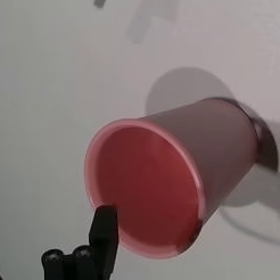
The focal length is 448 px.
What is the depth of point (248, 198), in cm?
27.1
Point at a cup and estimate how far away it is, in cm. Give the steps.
Pixel: (164, 180)
Edges: (90, 202), (255, 161)
Size in pixels = √((255 − 90)² + (202 − 161)²) = 170 px
Physical size ≈ 9.3 cm
Depth = focal length × physical size ÷ size in pixels = 448 × 9.3 ÷ 170 = 24.5 cm
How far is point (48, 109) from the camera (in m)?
0.350
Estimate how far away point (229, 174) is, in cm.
21.4
